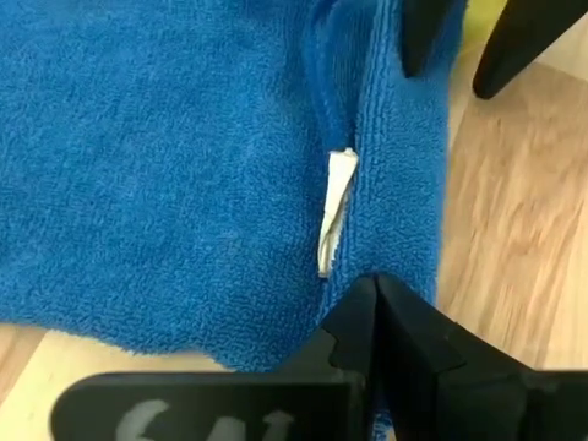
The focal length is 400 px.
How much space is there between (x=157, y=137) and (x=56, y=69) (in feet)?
0.14

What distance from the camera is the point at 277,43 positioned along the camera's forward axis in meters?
0.14

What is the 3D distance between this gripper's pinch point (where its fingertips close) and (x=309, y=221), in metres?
0.03

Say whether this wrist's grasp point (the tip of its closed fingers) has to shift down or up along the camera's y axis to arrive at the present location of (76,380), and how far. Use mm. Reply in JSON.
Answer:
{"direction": "down", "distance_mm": 23}

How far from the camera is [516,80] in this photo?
0.13 meters

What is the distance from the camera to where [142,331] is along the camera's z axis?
0.11 m

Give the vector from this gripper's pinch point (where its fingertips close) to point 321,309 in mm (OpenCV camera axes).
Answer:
(-14, 4, 2)

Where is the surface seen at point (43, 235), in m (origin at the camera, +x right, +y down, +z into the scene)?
(-0.073, 0.004, 0.123)

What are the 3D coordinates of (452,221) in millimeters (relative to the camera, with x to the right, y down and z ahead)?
(48, 0, 115)

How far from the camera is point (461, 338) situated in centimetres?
6.5

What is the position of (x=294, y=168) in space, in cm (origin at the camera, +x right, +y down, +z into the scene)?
(0.0, -1.6, 12.3)

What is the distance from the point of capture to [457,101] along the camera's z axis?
0.415 feet

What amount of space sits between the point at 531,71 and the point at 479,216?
0.06 metres

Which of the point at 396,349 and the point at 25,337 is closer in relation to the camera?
the point at 396,349

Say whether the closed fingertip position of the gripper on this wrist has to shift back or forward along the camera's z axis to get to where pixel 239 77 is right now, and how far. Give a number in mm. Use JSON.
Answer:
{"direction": "forward", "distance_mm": 27}

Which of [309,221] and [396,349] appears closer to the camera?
[396,349]

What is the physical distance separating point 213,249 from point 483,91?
98 millimetres

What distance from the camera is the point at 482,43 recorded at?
0.13 metres

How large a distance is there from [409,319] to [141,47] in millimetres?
123

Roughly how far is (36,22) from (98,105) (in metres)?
0.04

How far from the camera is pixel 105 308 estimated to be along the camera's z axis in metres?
0.11

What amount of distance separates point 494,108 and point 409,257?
0.197 ft

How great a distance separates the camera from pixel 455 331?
68 millimetres

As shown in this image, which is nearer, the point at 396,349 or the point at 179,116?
the point at 396,349

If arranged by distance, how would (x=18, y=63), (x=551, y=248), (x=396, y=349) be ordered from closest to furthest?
(x=396, y=349) < (x=551, y=248) < (x=18, y=63)

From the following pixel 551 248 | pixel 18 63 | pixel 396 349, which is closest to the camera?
pixel 396 349

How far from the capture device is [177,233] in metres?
0.12
